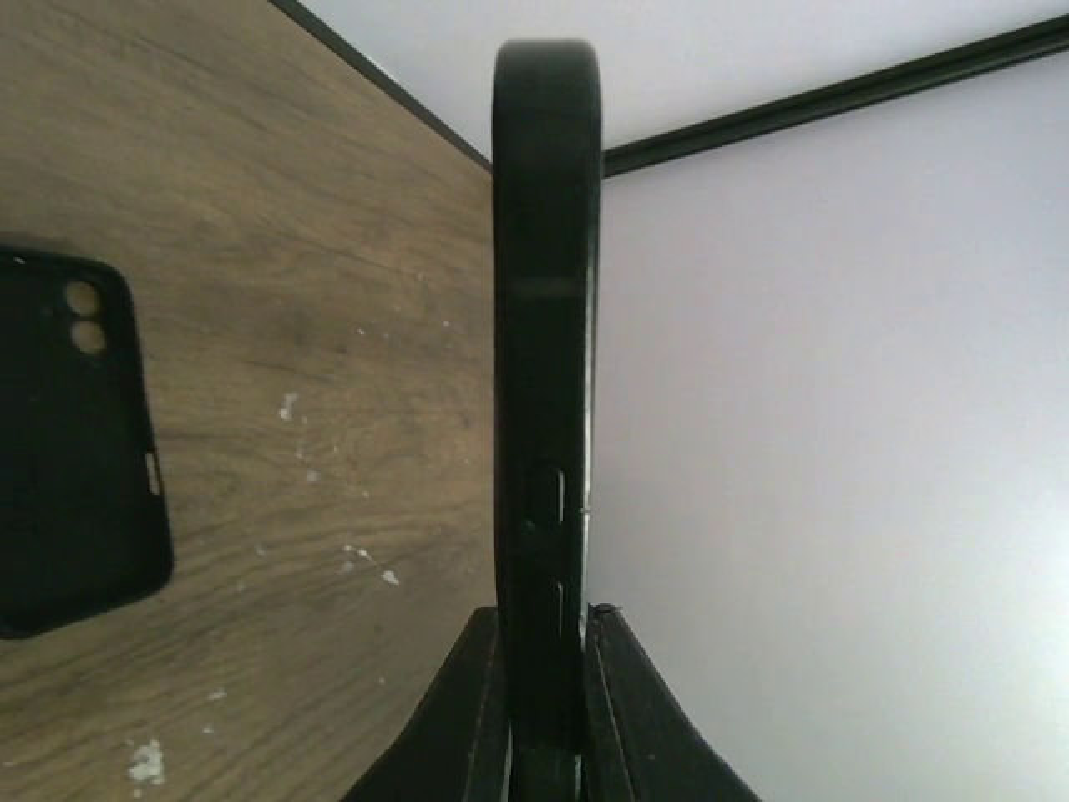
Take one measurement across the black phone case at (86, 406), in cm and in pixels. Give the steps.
True size ≈ 15.3 cm
Edge pixels: (86, 261), (86, 615)
Apparent size = 615 − 261 = 354 px
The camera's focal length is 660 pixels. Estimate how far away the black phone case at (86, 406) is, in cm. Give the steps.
Distance from the camera = focal length × true size / apparent size = 660 × 15.3 / 354 = 28.5 cm
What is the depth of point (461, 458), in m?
0.612
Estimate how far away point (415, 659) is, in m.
0.490
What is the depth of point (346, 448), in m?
0.453
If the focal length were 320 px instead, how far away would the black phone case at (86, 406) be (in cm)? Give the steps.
Distance from the camera = focal length × true size / apparent size = 320 × 15.3 / 354 = 13.8 cm
